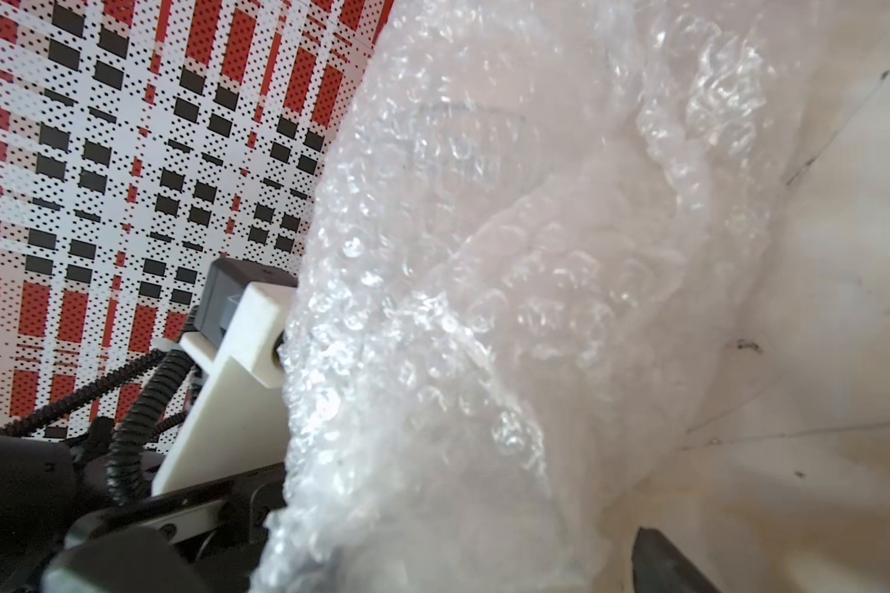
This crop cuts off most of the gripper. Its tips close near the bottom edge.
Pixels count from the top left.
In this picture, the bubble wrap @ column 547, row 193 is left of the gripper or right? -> That's right.
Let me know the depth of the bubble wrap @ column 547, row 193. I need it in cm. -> 9.0 centimeters.
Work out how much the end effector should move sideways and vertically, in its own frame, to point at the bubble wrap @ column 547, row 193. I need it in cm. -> Go 1.5 centimeters right and 7.6 centimeters up.
